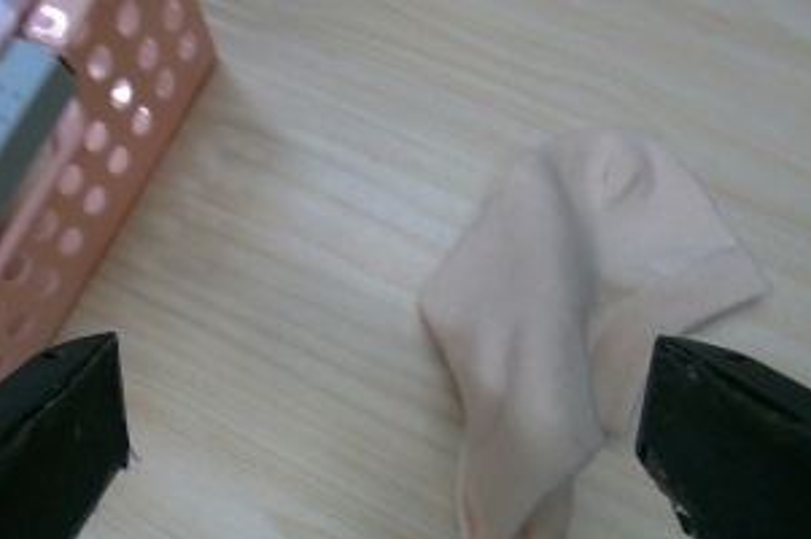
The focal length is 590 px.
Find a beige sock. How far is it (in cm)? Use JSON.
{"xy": [599, 262], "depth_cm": 18.7}
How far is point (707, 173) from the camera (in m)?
0.190
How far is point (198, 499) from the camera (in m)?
0.185
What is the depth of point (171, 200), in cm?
20.6
